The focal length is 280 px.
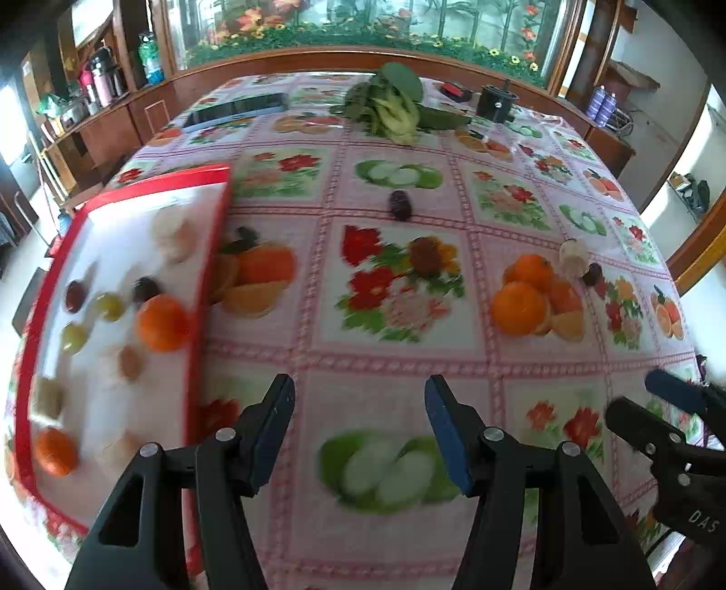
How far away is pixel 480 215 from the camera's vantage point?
0.228 meters

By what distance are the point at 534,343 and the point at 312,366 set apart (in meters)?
0.153

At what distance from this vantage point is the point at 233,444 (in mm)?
69

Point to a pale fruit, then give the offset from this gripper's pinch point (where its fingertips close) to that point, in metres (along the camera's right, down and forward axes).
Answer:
(572,256), offset (0.185, -0.079, 0.059)

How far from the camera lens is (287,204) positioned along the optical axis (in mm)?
221

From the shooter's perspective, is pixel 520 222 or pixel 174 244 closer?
pixel 174 244

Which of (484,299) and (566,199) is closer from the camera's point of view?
(484,299)

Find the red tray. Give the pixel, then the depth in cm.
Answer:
(193, 345), 13.1 cm

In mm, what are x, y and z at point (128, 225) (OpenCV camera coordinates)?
(-230, -81, 198)

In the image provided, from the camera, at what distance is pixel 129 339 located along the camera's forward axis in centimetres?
14.7

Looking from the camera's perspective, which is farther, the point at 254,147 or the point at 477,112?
the point at 477,112

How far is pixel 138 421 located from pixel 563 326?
0.309 metres

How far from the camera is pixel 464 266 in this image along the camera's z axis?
198mm

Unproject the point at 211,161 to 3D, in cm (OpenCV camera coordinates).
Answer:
(-17.1, -16.8, 25.8)

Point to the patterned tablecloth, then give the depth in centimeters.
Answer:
(408,362), 16.1 centimeters

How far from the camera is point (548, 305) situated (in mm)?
188

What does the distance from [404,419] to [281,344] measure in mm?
83

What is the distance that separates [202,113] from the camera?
1.026 ft

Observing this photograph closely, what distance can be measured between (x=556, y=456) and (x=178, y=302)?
7.66 inches

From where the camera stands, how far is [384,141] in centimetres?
28.2
